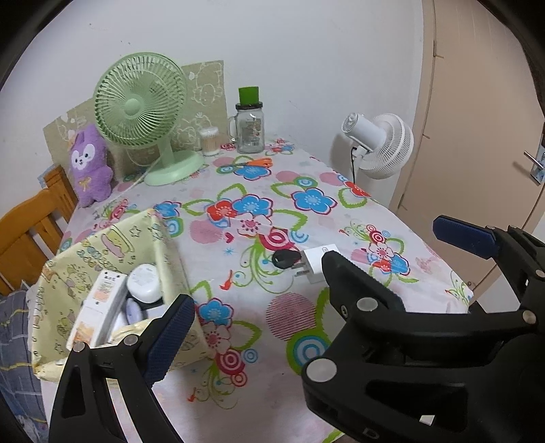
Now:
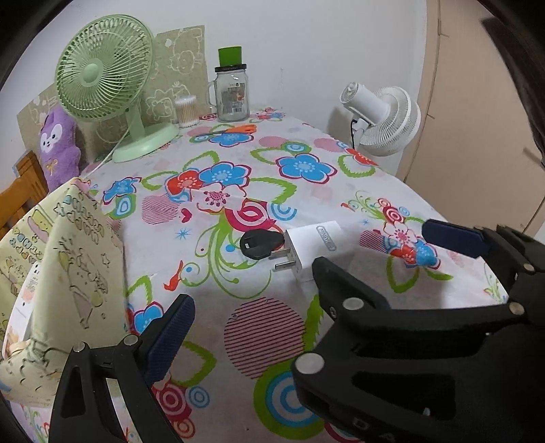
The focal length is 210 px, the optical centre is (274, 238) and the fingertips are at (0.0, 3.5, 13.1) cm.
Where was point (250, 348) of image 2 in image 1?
[283, 322]
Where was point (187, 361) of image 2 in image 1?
[242, 333]
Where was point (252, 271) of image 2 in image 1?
[281, 276]
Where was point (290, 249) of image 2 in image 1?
[305, 262]
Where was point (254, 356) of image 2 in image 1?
[285, 328]
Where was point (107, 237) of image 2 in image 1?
[175, 253]
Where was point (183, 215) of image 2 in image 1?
[227, 237]
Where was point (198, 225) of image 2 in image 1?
[240, 245]
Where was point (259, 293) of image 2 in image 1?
[286, 289]
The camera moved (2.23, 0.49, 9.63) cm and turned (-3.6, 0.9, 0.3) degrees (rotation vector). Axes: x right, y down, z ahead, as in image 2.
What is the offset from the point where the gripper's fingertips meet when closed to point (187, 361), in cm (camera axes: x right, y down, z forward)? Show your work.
In image 1: (242, 333)
Lens distortion: too large to triangulate
Depth ≈ 11.8 cm
Right of the camera ≈ -6.0 cm
Down from the camera ≈ 8.5 cm
Offset = (right, down, depth) − fingertips = (-6.0, 8.5, 11.8) − (0.0, 3.5, 13.1) = (-6.0, 5.0, -1.3) cm
If I closed now, would that point be between the fingertips? no
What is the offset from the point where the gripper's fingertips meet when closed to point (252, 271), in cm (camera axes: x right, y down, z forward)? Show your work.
In image 1: (281, 276)
Lens distortion: small
With the camera's turn undone = (281, 276) rotated by (3.6, -0.9, -0.3) degrees = (278, 262)
Disparity in x = 278 − 252 = 26 px
Pixels from centre = 278 − 274 = 4 px
Depth = (focal length × move right − pixels from centre × move ahead) / disparity = (210 × 2.23 − 4 × 9.63) / 26 = (468.3 − 38.52) / 26 = 429.78 / 26 = 16.5 cm
Right of the camera = (x − centre x) × depth / focal length = (252 − 274) × 16.5 / 210 = -1.7 cm
Down from the camera = (y − centre y) × depth / focal length = (271 − 238) × 16.5 / 210 = 2.6 cm
Offset = (right, down, depth) − fingertips = (-1.7, 2.6, 16.5) − (0.0, 3.5, 13.1) = (-1.7, -0.9, 3.4) cm
If I closed now, would that point be between the fingertips? no
